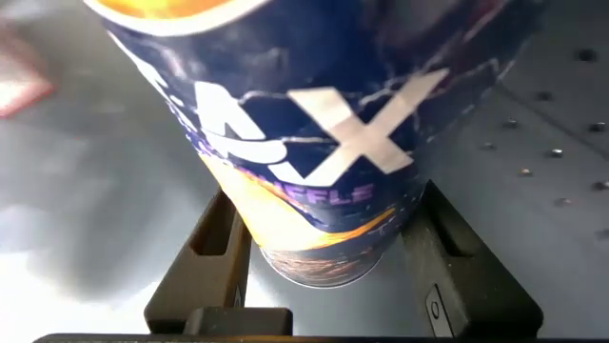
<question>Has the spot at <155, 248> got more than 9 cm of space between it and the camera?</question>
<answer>yes</answer>
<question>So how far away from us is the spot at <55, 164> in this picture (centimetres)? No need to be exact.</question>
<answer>about 23 cm</answer>
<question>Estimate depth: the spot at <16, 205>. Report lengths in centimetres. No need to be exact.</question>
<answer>about 22 cm</answer>
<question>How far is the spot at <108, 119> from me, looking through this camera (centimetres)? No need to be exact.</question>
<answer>about 25 cm</answer>
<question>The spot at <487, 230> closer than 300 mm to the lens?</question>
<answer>yes</answer>
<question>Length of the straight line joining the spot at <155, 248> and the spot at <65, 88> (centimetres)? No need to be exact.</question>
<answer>about 17 cm</answer>
